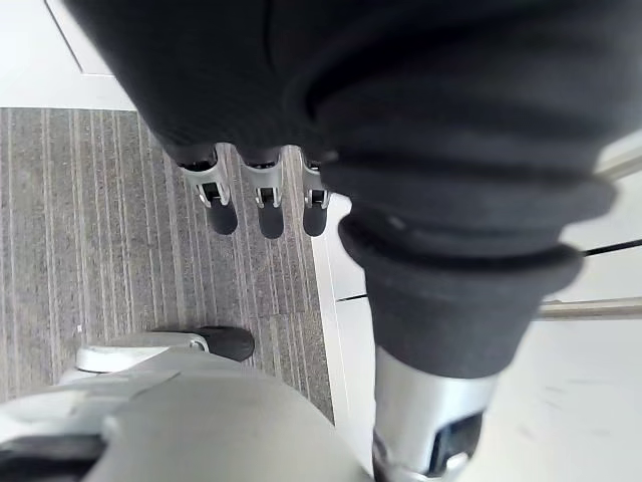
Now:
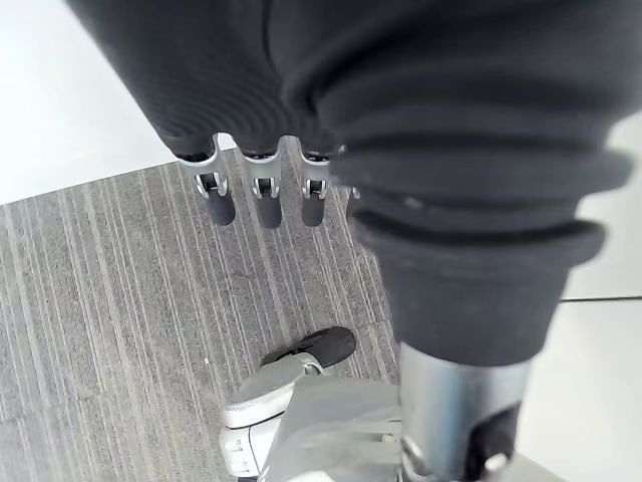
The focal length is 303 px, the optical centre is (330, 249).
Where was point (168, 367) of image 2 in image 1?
[29, 328]
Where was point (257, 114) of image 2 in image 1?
on the gripper
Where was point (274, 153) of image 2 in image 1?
on the gripper
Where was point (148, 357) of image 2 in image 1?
[7, 314]
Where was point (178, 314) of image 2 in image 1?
[55, 272]
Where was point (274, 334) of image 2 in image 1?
[168, 311]
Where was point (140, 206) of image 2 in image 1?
[36, 146]
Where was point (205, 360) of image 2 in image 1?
[77, 328]
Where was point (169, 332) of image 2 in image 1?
[39, 290]
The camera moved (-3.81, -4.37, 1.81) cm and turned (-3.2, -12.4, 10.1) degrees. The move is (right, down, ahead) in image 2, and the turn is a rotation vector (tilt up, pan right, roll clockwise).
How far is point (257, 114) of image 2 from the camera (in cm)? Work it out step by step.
Match in image 1: it moves with the camera, so can't triangulate
Depth by eye ~ 8.5 cm
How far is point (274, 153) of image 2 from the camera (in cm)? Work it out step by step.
Match in image 1: it moves with the camera, so can't triangulate
Depth by eye ~ 13.3 cm
